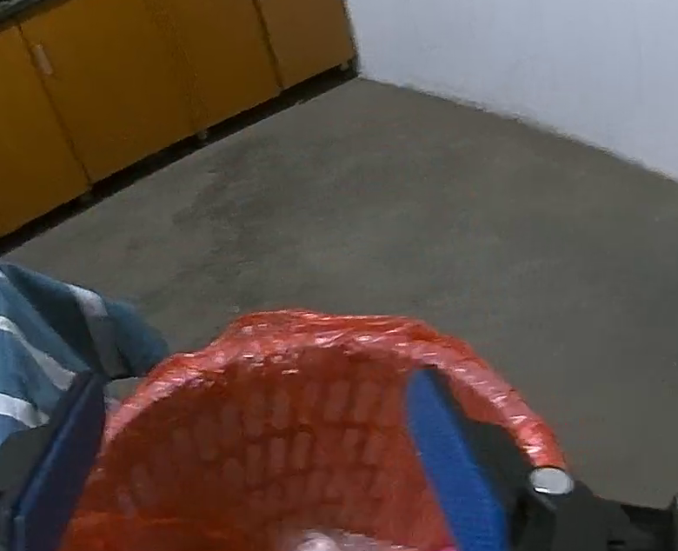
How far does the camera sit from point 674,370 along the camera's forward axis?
2.612 ft

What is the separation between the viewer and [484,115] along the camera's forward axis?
5.418ft

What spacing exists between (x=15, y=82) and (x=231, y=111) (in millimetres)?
799

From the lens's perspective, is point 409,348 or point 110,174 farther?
point 110,174

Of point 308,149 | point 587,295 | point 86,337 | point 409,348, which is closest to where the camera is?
point 409,348

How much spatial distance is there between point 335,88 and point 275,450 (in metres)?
1.946

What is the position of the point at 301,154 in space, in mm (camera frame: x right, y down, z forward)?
(-119, -393, 1709)

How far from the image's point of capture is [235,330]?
0.356 meters

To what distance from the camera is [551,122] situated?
1.467m

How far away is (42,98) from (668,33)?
180.9 centimetres

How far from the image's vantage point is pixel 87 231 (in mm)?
1618

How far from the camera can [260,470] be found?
386 mm

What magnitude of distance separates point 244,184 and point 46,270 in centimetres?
68.5

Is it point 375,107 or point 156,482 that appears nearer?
point 156,482

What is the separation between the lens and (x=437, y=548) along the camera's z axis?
379mm

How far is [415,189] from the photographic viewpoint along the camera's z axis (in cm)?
140.4

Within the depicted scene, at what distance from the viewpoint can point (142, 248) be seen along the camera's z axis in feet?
4.798

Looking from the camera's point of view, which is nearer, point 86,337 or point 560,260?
point 86,337

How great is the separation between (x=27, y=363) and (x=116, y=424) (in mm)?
197

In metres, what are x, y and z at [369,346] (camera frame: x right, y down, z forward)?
(0.019, 0.043, 0.324)

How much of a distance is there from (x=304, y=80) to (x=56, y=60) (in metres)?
0.954

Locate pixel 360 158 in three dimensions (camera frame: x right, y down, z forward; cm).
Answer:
(6.8, -35.1, 159.6)

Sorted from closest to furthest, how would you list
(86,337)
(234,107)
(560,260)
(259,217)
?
(86,337) < (560,260) < (259,217) < (234,107)
